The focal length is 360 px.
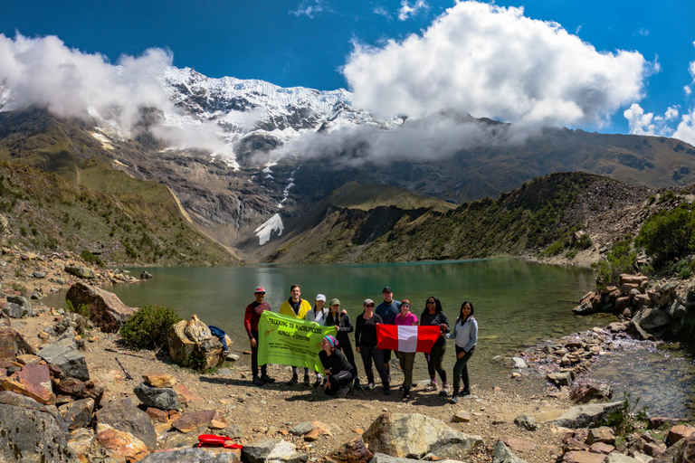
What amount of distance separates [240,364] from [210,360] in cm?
186

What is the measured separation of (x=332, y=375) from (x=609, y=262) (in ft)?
97.8

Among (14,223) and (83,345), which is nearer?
(83,345)

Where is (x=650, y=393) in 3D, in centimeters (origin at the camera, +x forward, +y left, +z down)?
(1023, -851, 457)

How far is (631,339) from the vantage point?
15766 millimetres

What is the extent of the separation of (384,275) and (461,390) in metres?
61.1

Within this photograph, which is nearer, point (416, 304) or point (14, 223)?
point (416, 304)

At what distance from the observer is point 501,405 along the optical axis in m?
9.84

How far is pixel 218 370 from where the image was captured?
1280 centimetres

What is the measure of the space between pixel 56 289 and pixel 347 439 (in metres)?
30.2

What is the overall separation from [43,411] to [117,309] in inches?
554

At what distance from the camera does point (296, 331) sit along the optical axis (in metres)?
11.3

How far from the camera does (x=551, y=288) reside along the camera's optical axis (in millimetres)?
36125

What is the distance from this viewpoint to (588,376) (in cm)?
1215

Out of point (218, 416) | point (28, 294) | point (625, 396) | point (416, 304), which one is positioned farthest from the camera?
point (416, 304)

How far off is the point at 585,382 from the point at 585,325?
9515 millimetres

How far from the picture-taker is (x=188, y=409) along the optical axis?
8453mm

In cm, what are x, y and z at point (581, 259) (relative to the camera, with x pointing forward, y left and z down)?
(6606, -4249, 518)

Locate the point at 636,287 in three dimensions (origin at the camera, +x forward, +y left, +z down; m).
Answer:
(21.08, -16.75, 3.23)

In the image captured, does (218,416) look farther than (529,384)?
No

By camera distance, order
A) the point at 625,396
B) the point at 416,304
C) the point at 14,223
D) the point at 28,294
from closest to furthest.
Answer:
the point at 625,396, the point at 28,294, the point at 416,304, the point at 14,223

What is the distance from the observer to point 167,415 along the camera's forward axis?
7.85 meters

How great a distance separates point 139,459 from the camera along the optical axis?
18.0 feet
